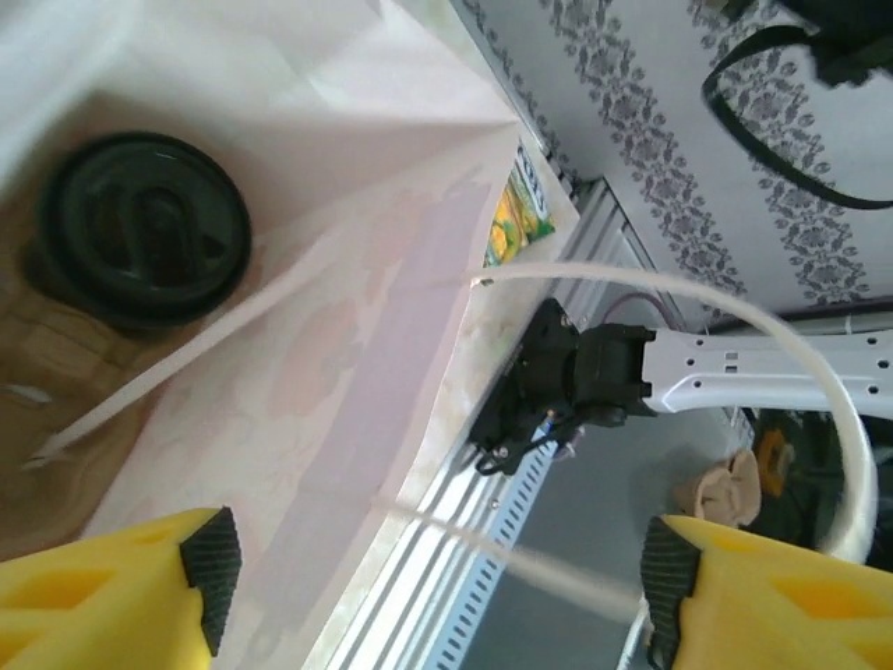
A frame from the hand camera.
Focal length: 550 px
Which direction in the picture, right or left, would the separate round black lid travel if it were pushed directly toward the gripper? Right.
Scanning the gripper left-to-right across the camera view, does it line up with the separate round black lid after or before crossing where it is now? Before.
